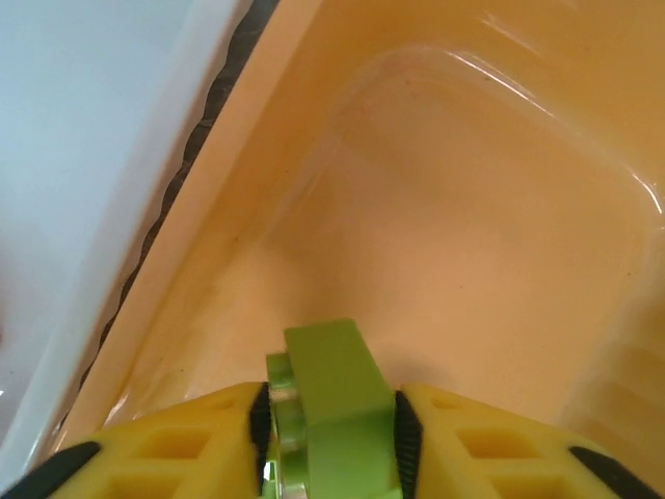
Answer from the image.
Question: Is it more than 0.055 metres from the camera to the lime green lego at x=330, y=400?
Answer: Yep.

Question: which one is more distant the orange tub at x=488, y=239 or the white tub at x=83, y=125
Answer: orange tub

